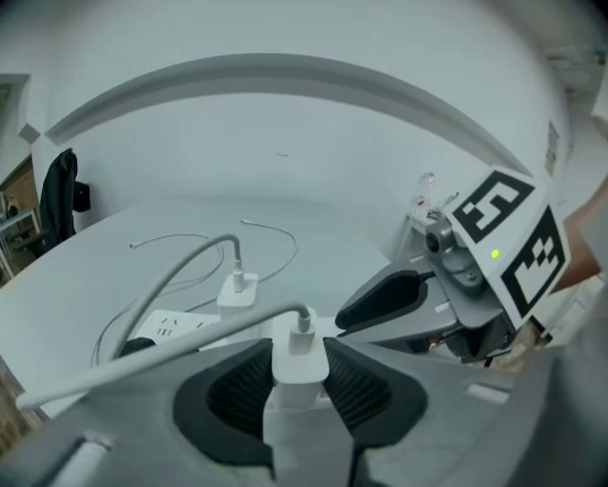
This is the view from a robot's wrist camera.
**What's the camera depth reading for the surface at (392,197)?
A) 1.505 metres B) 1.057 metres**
B) 1.057 metres

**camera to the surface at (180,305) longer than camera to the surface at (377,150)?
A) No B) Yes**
A) No

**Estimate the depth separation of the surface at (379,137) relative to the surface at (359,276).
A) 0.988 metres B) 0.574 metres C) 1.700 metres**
B) 0.574 metres

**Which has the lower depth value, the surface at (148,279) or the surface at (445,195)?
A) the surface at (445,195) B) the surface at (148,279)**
B) the surface at (148,279)

